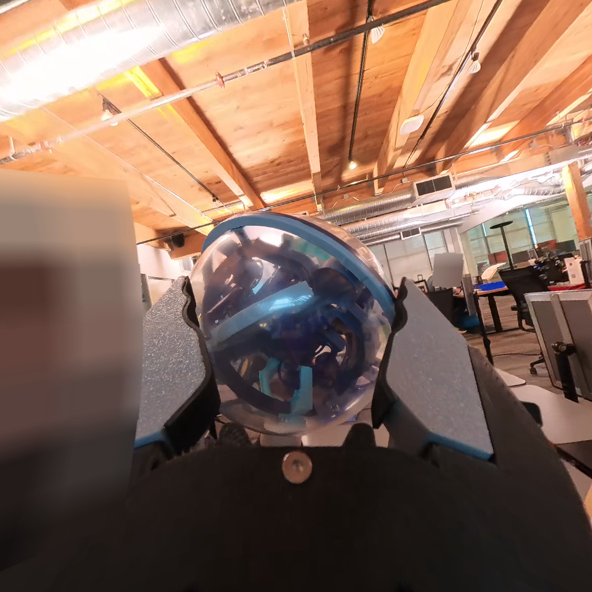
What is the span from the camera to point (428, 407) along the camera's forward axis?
2.57 inches

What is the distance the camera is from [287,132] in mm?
3391

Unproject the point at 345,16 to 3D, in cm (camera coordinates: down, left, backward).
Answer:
(-239.4, -42.1, -212.8)

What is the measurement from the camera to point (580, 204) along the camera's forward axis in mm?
4787

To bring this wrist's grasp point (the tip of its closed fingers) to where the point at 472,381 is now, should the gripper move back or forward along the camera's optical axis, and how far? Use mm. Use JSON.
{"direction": "back", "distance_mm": 80}

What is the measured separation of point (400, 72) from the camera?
2830mm

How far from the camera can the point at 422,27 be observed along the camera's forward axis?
7.710ft

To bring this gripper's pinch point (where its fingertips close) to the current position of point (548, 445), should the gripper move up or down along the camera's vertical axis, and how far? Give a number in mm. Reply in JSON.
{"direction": "down", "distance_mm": 49}

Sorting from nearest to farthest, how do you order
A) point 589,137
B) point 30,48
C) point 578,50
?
1. point 30,48
2. point 578,50
3. point 589,137

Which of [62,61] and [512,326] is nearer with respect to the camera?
[62,61]

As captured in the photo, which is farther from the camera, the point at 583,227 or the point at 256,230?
the point at 583,227

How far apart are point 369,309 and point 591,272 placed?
265.1 cm

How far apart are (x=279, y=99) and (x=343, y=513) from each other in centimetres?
359.5

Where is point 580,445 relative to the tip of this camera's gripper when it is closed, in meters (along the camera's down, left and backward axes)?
(0.300, -0.545, -0.322)

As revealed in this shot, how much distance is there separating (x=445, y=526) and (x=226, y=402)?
0.400ft

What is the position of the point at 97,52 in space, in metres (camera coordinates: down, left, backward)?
(-1.268, 1.035, -1.294)

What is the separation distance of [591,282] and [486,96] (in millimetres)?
3079

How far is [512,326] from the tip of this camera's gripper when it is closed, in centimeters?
534.4

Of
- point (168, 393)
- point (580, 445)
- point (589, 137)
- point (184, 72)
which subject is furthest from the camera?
point (589, 137)

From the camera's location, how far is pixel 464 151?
4.35 meters

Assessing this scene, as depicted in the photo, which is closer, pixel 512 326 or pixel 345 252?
pixel 345 252

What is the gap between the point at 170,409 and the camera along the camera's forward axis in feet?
0.21

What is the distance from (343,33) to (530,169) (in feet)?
15.91

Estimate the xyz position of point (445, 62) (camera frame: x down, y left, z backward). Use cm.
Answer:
(-263.3, -167.8, -279.6)

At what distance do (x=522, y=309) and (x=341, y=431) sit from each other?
2927mm

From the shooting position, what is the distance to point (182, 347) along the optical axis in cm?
8.3

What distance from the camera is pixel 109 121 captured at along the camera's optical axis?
2061 mm
